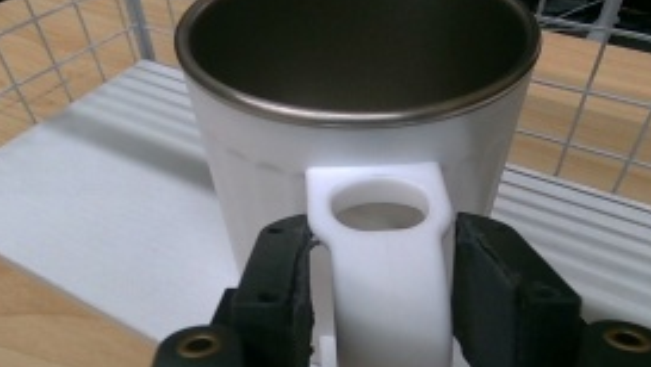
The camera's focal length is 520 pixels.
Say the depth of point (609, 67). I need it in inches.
13.5 inches
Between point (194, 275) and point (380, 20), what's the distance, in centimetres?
11.7 centimetres
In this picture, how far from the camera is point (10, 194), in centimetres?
24.2 centimetres
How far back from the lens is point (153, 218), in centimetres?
22.7 centimetres
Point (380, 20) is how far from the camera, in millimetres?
165 millimetres
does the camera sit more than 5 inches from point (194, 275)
Yes
